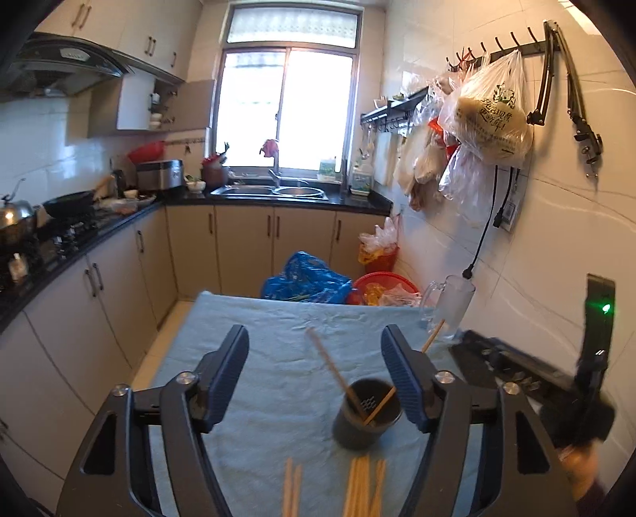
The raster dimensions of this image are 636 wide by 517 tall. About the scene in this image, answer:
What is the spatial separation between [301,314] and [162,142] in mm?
1806

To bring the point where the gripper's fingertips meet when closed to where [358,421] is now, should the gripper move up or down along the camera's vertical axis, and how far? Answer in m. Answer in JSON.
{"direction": "down", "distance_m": 0.159}

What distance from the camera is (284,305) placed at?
0.61m

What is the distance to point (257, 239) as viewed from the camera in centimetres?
146.6

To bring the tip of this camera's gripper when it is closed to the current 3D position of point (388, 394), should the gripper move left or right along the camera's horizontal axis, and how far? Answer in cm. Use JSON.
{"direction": "right", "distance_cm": 9.9}

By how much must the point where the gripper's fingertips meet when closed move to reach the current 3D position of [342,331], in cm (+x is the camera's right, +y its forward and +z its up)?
(6.2, 41.5, -11.7)

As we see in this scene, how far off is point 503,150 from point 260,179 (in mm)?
1695

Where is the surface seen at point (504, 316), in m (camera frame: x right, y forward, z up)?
(0.534, 0.529, -0.145)

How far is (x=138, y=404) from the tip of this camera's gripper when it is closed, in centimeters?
9.7

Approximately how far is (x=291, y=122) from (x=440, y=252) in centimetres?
153.0

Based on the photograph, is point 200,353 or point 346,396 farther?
point 200,353

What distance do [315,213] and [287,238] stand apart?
222 millimetres

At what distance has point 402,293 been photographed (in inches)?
38.51

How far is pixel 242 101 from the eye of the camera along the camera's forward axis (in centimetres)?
161.3

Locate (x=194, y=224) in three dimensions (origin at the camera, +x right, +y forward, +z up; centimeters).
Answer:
(-76.4, 139.0, 25.7)

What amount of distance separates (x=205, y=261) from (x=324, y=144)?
4.191 ft

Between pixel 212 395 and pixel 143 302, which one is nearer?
pixel 212 395

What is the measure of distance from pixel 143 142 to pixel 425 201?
2080 mm

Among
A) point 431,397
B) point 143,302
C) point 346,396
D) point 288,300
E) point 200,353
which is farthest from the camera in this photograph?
point 143,302

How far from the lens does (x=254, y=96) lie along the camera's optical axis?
1607 millimetres

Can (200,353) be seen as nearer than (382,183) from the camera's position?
Yes

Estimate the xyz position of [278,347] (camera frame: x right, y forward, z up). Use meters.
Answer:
(-0.075, 0.476, -0.169)

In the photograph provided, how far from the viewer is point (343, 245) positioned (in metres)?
1.52

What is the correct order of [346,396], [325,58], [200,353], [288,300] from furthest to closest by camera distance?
[325,58], [288,300], [200,353], [346,396]

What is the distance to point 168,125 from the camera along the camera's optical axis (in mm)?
1500

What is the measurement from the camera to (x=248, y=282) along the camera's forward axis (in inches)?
62.74

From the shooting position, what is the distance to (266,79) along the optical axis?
61.06 inches
